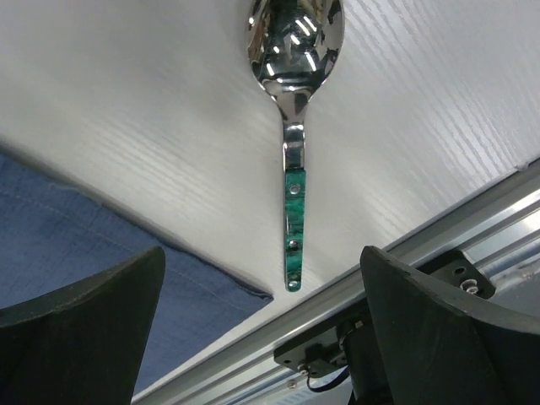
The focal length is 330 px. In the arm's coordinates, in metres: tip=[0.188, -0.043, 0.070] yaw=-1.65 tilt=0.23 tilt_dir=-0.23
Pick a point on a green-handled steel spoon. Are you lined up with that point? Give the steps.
Green-handled steel spoon: pixel (293, 148)
Going straight down, the gripper lands at: (259, 179)
Gap right in the picture ≈ 0.018 m
Gap up in the picture ≈ 0.025 m
Picture right, in the arm's axes = (cos(yaw), sin(yaw)) = (cos(-1.65), sin(-1.65)) = (-0.079, -0.997)
Picture up, in the arm's axes = (-sin(yaw), cos(yaw)) = (0.997, -0.079)
Move = gap right × picture right + gap up × picture up = 0.018 × (-0.079, -0.997) + 0.025 × (0.997, -0.079) = (0.024, -0.020) m
Goal = tip + move = (0.188, -0.043) + (0.024, -0.020) = (0.212, -0.063) m
Distance to move = √(0.024² + (-0.020)²) = 0.031 m
Lined up (within 0.02 m)? 0.031 ≥ 0.02, so no
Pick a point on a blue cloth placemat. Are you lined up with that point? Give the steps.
Blue cloth placemat: pixel (77, 229)
Going straight down, the gripper lands at: (259, 179)
Gap right in the picture ≈ -0.115 m
Gap up in the picture ≈ -0.032 m
Picture right, in the arm's axes = (cos(yaw), sin(yaw)) = (cos(-1.65), sin(-1.65)) = (-0.079, -0.997)
Picture up, in the arm's axes = (-sin(yaw), cos(yaw)) = (0.997, -0.079)
Move = gap right × picture right + gap up × picture up = -0.115 × (-0.079, -0.997) + (-0.032) × (0.997, -0.079) = (-0.023, 0.117) m
Goal = tip + move = (0.188, -0.043) + (-0.023, 0.117) = (0.165, 0.074) m
Distance to move = √((-0.023)² + 0.117²) = 0.119 m
Lined up (within 0.02 m)? 0.119 ≥ 0.02, so no
